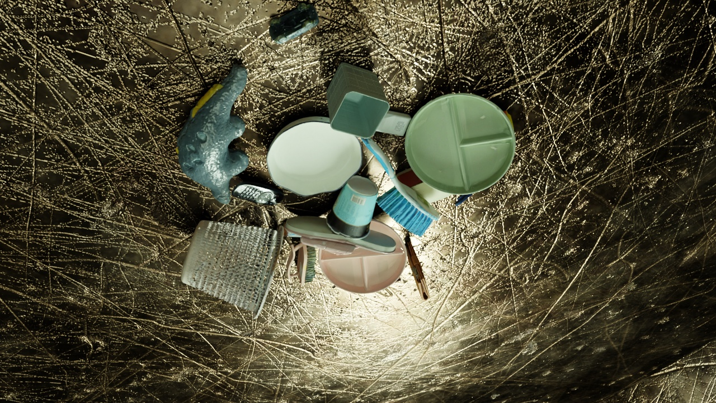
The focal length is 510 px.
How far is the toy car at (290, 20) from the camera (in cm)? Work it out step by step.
Edge pixels: (270, 36), (316, 10)
Actual size across the view ≈ 9.0 cm
Size in the image = √((316 − 270)² + (36 − 10)²) = 53 px
Distance = focal length × actual size ÷ size in the image = 510 × 9.0 ÷ 53 = 86.6 cm
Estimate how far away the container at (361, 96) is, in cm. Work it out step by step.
Edge pixels: (358, 66), (358, 136)
Actual size across the view ≈ 13.2 cm
Size in the image = 136 − 66 = 70 px
Distance = focal length × actual size ÷ size in the image = 510 × 13.2 ÷ 70 = 96.2 cm
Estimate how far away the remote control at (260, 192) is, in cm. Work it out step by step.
Edge pixels: (235, 187), (281, 199)
Actual size across the view ≈ 10.8 cm
Size in the image = √((281 − 235)² + (199 − 187)²) = 48 px
Distance = focal length × actual size ÷ size in the image = 510 × 10.8 ÷ 48 = 114.8 cm
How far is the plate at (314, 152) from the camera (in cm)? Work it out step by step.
Edge pixels: (266, 156), (362, 156)
Actual size across the view ≈ 20.5 cm
Size in the image = 362 − 266 = 96 px
Distance = focal length × actual size ÷ size in the image = 510 × 20.5 ÷ 96 = 108.9 cm
